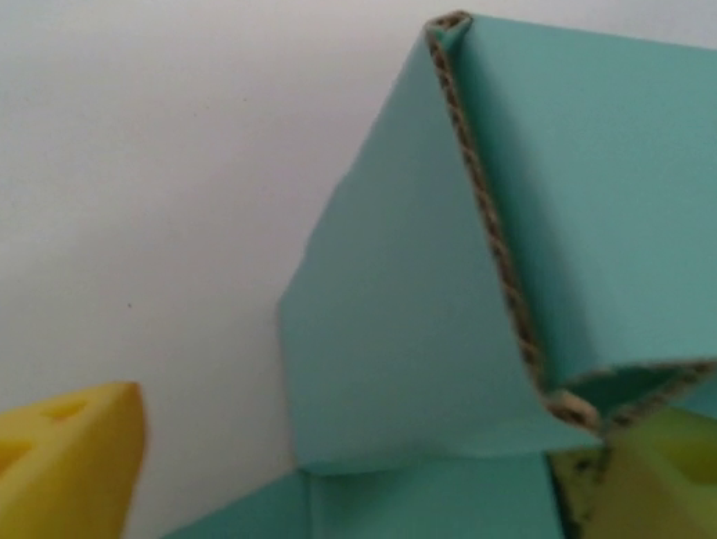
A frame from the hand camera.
<question>Could you work out how far sideways the hand has to go to line up with the paper box at column 546, row 244 in inches? Answer in JSON. Use signs: + is left.</question>
<answer>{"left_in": -0.8}</answer>
<question>Which way in the onboard image, up or down, gets the tool pointing at the paper box at column 546, row 244? Answer in JSON.</question>
<answer>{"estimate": "up"}</answer>
